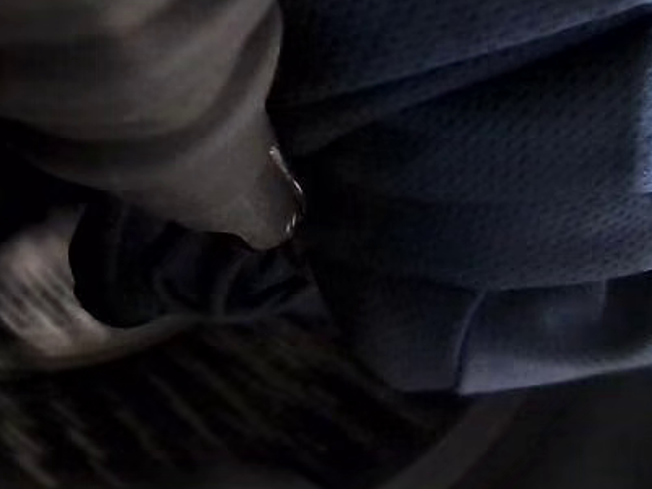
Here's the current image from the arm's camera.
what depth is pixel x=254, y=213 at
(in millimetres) Roughly 82 mm.
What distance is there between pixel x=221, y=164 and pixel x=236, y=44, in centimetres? Roughly 1.7 cm.
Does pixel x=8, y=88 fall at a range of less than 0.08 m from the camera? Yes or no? Yes.
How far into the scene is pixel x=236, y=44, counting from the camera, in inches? Roughly 2.4 in.
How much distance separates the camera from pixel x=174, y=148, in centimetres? Roughly 6.8 cm.
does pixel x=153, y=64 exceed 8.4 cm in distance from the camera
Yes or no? No.
